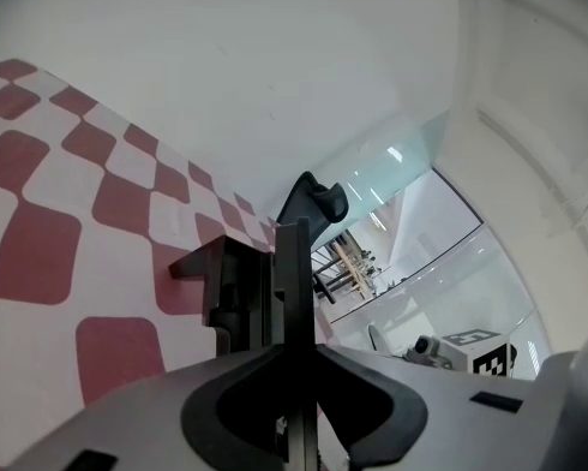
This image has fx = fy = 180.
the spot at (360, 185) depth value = 166 centimetres.
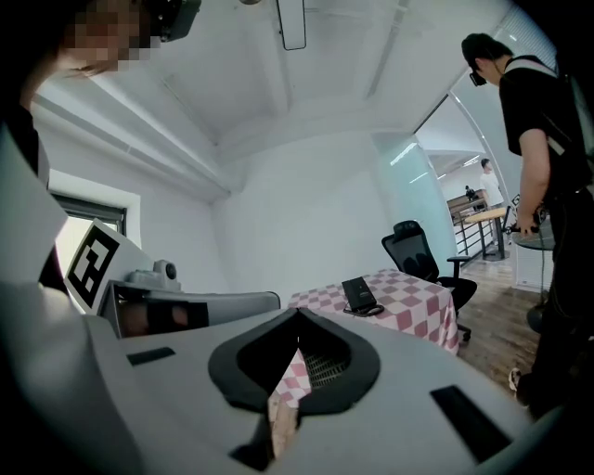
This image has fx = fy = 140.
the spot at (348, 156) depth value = 164 centimetres.
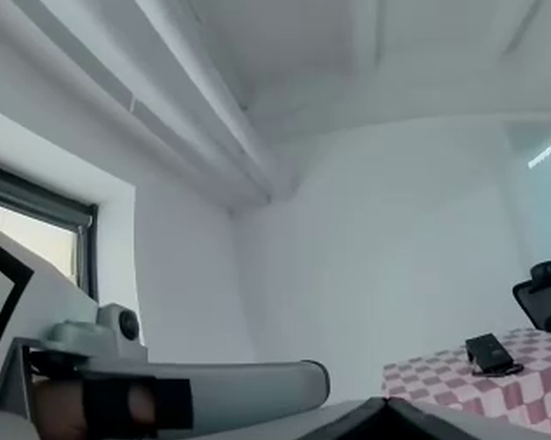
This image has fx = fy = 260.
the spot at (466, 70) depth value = 211 centimetres.
